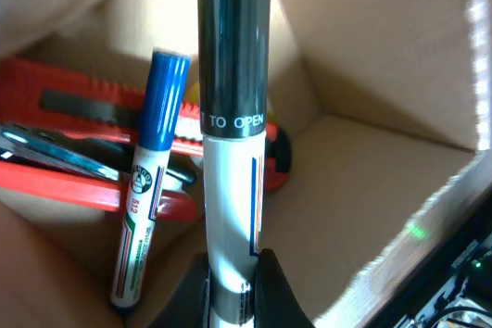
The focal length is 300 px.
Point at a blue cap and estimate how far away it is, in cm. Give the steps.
Position in the image: (169, 71)
Edges: (153, 149), (172, 54)
Apparent size = sqrt((172 - 153)^2 + (149 - 54)^2) = 97 px
True size ≈ 3.8 cm
Depth = focal length * true size / apparent size = 300 * 3.8 / 97 = 11.8 cm
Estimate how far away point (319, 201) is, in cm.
15.9
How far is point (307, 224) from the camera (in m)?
0.153
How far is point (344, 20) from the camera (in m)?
0.142
